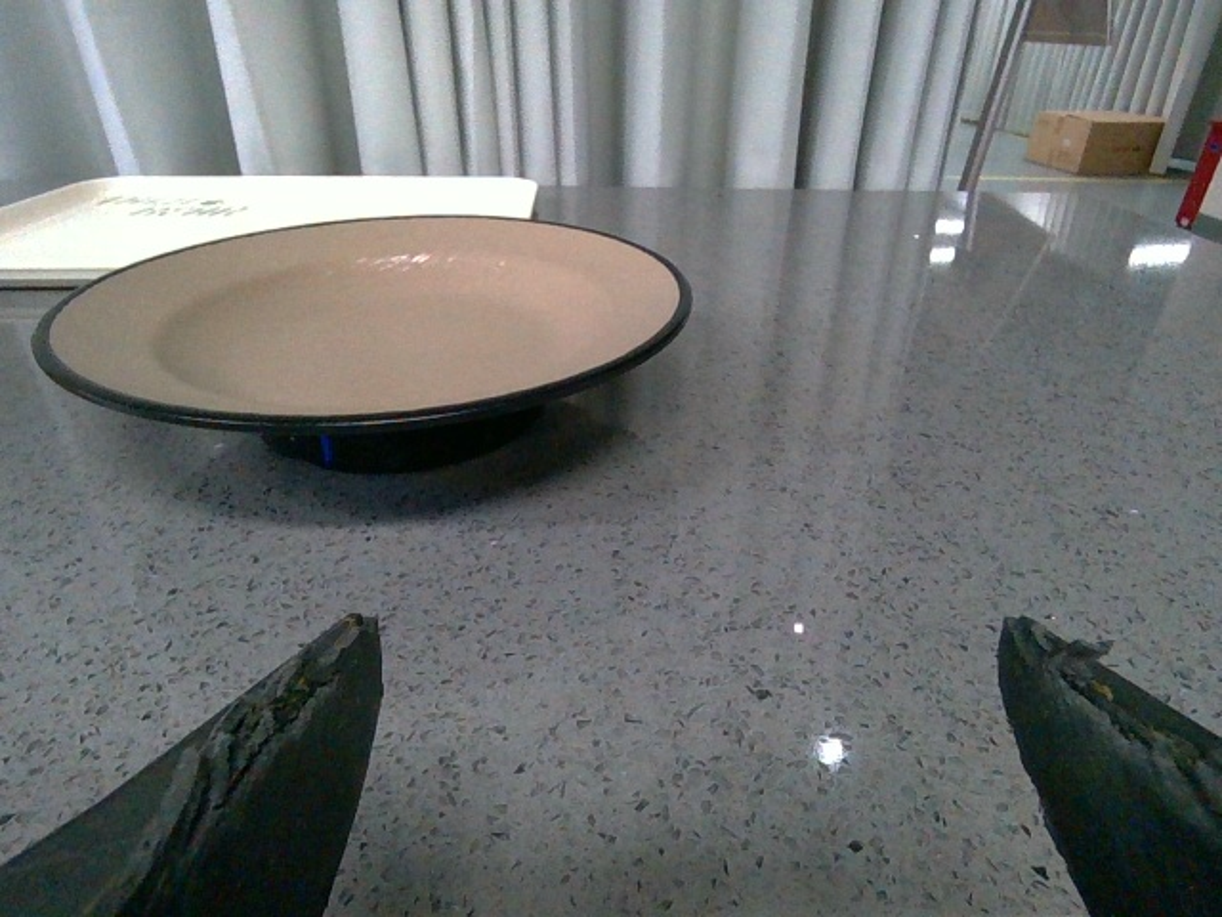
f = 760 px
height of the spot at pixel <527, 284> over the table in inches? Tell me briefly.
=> It's 1.2 inches up.
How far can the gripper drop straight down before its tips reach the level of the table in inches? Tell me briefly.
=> The tips are 2.7 inches up.
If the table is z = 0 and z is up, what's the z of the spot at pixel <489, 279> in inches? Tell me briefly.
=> It's 1.2 inches up.
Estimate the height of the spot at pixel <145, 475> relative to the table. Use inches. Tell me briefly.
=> It's 0.0 inches up.
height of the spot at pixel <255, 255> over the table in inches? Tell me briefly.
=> Its height is 1.7 inches.
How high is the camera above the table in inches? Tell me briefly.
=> It's 5.5 inches up.
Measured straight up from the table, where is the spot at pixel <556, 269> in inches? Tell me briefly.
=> Its height is 1.5 inches.
